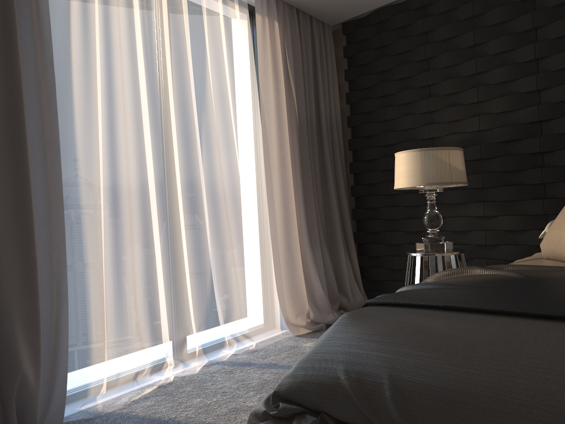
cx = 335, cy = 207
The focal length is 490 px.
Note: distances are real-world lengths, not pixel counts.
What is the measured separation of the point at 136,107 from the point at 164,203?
1.79ft

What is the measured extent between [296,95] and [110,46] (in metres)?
1.45

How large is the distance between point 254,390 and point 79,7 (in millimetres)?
2097

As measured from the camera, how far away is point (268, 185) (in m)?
3.46

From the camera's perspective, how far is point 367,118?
4062 mm

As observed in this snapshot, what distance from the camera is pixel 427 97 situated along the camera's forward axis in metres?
3.67

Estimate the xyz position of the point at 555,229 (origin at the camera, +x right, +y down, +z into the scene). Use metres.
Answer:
(0.94, 0.10, 2.09)

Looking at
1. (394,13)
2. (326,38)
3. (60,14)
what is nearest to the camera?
(60,14)

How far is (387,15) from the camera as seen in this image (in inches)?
152

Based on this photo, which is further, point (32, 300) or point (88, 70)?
point (88, 70)

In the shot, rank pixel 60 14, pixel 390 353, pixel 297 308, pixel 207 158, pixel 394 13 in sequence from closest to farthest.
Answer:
pixel 390 353, pixel 60 14, pixel 207 158, pixel 297 308, pixel 394 13

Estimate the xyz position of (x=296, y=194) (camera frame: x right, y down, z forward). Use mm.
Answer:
(-298, -98, 3632)

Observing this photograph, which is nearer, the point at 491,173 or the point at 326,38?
the point at 491,173

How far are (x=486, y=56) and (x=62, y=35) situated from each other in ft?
8.41

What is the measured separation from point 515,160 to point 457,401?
7.84ft

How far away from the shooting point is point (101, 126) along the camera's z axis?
2400 mm

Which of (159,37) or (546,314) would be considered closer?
(546,314)

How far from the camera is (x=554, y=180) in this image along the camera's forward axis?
3053 millimetres

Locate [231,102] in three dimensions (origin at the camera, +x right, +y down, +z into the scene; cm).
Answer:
(-69, -69, 319)

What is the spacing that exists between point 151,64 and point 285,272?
1.66m

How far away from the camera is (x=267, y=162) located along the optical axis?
3461 mm

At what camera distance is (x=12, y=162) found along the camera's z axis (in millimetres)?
1972

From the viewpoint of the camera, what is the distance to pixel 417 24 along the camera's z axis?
12.1ft
